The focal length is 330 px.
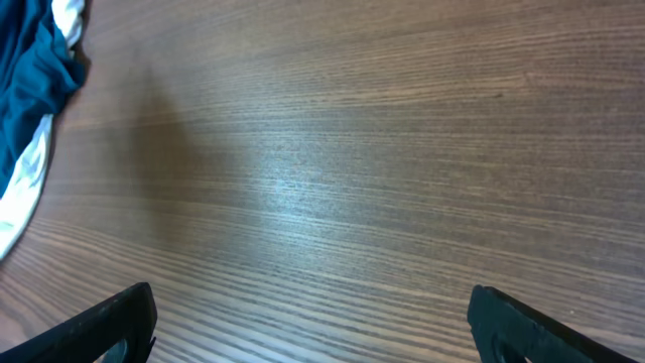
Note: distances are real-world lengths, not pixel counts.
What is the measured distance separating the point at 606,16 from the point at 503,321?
189mm

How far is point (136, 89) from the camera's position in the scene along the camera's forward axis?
37.4 cm

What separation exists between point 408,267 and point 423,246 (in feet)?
0.051

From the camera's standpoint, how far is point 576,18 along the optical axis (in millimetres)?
180

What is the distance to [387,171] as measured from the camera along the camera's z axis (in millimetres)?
214

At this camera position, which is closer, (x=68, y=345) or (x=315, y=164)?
(x=68, y=345)

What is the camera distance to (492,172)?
7.28 inches

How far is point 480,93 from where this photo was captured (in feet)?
0.645

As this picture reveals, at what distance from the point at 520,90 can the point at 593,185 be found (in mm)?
63

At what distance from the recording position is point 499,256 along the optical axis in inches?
6.89

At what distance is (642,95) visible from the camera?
0.161 meters

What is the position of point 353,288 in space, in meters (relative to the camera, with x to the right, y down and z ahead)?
(0.022, 0.069, 0.209)

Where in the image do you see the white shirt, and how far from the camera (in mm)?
[25,187], 428 mm

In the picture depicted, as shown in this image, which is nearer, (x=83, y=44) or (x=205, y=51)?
(x=205, y=51)

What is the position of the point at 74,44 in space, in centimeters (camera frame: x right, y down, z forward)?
(-35.8, -19.8, 47.2)

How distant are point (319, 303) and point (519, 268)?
0.120m

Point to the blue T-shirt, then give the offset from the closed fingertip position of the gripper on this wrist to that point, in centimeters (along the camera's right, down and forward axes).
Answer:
(35, 72), offset (-36.9, -17.6, 32.7)

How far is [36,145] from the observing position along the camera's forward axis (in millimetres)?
436

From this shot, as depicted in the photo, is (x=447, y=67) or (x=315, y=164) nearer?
(x=447, y=67)
